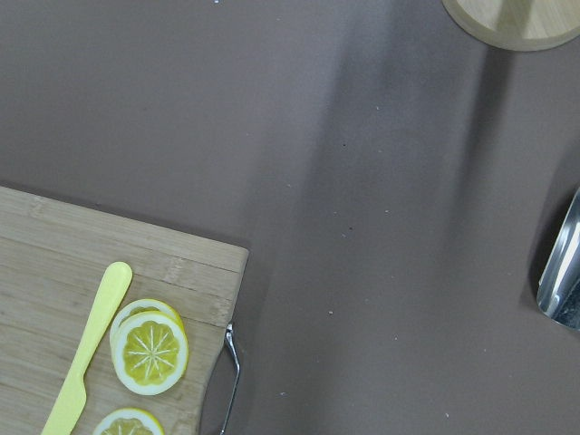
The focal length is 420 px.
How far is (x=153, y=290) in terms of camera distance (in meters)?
0.34

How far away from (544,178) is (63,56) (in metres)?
0.45

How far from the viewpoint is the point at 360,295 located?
0.34m

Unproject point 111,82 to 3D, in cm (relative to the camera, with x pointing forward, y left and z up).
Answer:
(38.8, 16.7, 12.4)

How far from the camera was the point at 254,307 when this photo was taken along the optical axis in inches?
13.70

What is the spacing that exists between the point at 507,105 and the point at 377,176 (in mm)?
128

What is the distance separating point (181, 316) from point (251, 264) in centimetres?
7.0

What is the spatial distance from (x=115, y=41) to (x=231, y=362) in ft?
1.02

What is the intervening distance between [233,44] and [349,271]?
9.07 inches

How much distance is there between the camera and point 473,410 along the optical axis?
1.065ft

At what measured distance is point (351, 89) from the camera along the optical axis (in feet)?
1.22

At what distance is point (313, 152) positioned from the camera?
14.36 inches

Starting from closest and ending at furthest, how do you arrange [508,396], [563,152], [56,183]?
[508,396]
[563,152]
[56,183]

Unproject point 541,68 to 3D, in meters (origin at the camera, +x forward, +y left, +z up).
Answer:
(0.363, -0.217, 0.128)

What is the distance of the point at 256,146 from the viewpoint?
369 mm

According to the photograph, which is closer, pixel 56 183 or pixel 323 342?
pixel 323 342

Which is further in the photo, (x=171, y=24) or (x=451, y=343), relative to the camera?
(x=171, y=24)

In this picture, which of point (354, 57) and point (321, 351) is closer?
point (321, 351)

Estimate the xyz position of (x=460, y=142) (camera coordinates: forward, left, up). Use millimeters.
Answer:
(357, -145, 63)

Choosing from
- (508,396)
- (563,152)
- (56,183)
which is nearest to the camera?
(508,396)

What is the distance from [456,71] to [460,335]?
22.5cm

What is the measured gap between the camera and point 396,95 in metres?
0.37

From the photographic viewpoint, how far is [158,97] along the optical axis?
383mm
